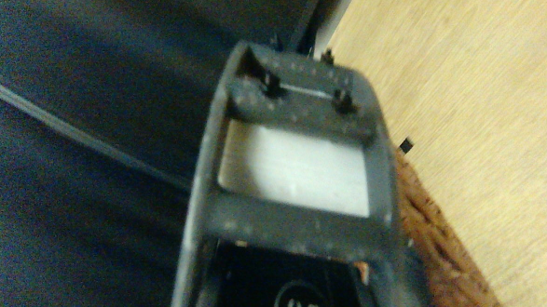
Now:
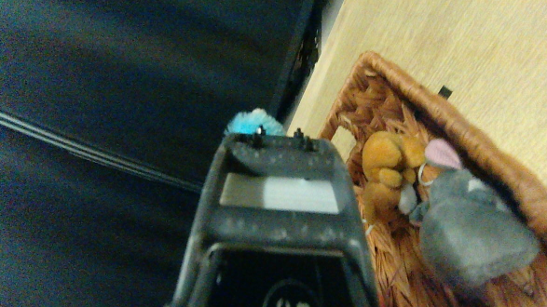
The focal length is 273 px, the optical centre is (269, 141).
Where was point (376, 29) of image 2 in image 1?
[358, 66]
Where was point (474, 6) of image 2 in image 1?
[442, 71]
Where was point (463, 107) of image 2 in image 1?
[420, 162]
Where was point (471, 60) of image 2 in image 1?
[433, 120]
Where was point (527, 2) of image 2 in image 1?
[486, 80]
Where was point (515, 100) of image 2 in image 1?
[463, 168]
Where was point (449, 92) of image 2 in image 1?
[410, 146]
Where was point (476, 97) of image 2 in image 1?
[433, 156]
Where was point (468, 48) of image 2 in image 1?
[432, 109]
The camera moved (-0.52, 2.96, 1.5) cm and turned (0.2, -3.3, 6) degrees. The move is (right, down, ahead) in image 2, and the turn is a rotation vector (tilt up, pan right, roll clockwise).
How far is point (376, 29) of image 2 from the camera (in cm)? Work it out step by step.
In image 1: (358, 66)
Lens distortion: small
Without the rotation = (358, 66) rotated by (-0.2, 3.3, -6) degrees = (367, 56)
Parallax in y = 56 − 29 = 27 px
Pixels from centre = 56 − 141 = -85 px
Depth = (focal length × move down − pixels from centre × move ahead) ÷ parallax = (273 × 2.96 − (-85) × 1.5) ÷ 27 = (808.08 − (-127.5)) ÷ 27 = 935.58 ÷ 27 = 34.7 cm
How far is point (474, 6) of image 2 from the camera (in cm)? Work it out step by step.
In image 1: (442, 71)
Lens distortion: small
Without the rotation = (442, 71) rotated by (-0.2, 3.3, -6) degrees = (456, 50)
Parallax in y = 50 − 6 = 44 px
Pixels from centre = 50 − 141 = -91 px
Depth = (focal length × move down − pixels from centre × move ahead) ÷ parallax = (273 × 2.96 − (-91) × 1.5) ÷ 44 = (808.08 − (-136.5)) ÷ 44 = 944.58 ÷ 44 = 21.5 cm
